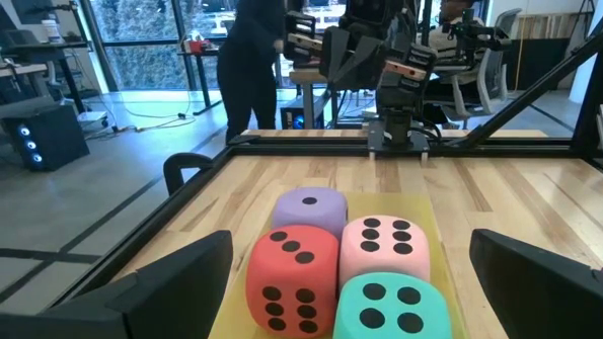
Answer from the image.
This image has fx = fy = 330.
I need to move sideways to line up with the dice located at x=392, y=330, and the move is 33 mm to the right.
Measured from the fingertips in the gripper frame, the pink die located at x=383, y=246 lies 41 mm to the right, 98 mm down and 164 mm forward.
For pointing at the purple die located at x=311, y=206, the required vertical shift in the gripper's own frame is down.
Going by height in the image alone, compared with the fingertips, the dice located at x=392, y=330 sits lower.
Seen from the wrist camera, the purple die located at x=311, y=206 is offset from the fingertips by 28 mm to the left.
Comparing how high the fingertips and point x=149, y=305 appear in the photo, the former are higher.
